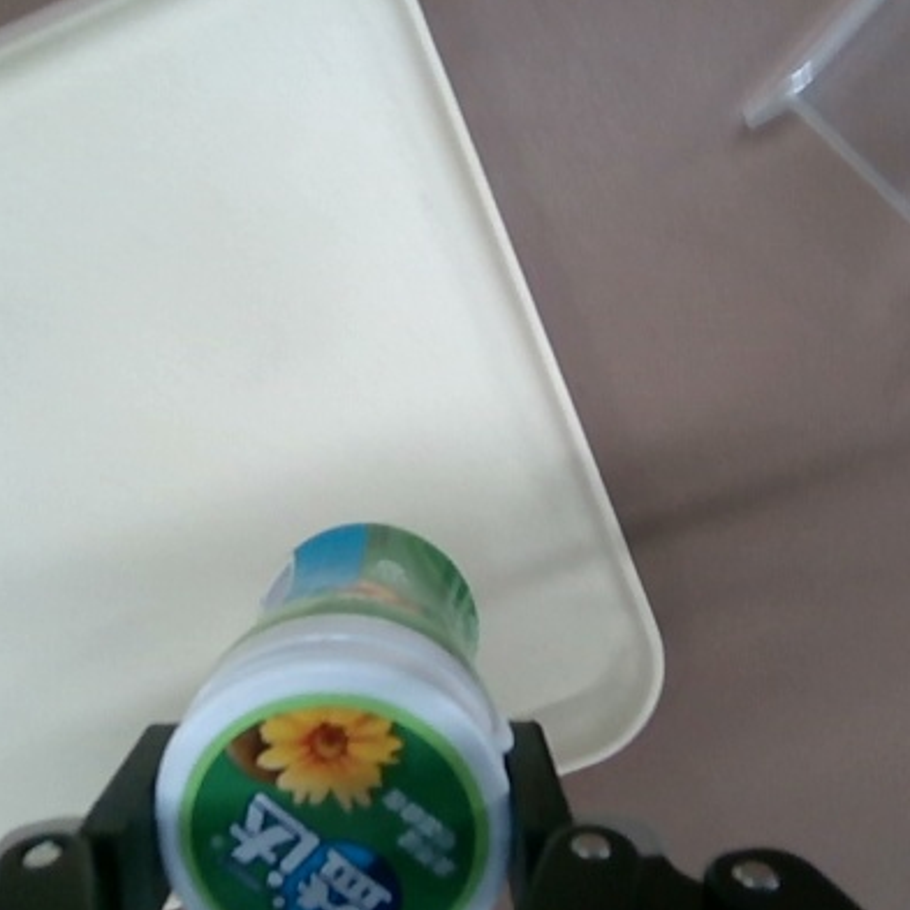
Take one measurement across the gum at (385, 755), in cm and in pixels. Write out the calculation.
Actual size: about 5.1 cm
Opposite edges: (164, 763), (509, 752)
Apparent size = sqrt((509 - 164)^2 + (763 - 752)^2) = 345 px
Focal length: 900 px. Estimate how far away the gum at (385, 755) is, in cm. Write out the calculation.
Distance = focal length * actual size / apparent size = 900 * 5.1 / 345 = 13.3 cm
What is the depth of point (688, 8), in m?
0.25
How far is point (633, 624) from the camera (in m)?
0.28
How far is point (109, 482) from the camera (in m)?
0.28
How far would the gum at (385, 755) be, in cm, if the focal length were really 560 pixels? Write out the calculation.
Distance = focal length * actual size / apparent size = 560 * 5.1 / 345 = 8.3 cm
